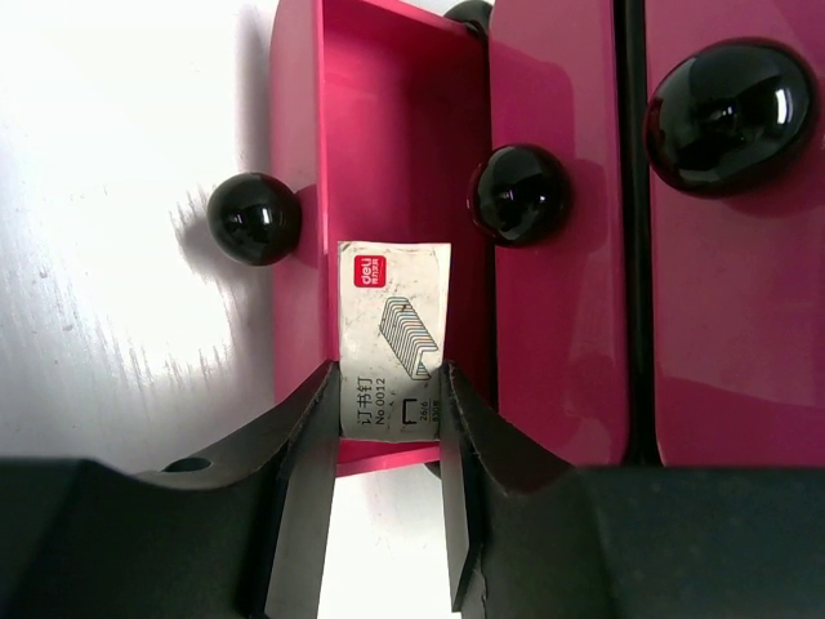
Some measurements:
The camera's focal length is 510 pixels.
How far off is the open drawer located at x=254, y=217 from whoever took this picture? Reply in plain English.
15.4 cm from the camera.
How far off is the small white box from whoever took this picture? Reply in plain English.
13.5 cm from the camera.
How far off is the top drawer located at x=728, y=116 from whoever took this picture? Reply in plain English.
9.6 cm from the camera.
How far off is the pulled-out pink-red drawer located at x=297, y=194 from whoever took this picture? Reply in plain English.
16.7 cm from the camera.
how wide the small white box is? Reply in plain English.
About 2.8 cm.
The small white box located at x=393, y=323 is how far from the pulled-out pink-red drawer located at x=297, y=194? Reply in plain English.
Somewhere around 6.2 cm.
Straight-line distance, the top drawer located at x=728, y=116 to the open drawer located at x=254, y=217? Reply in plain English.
They're about 12.4 cm apart.
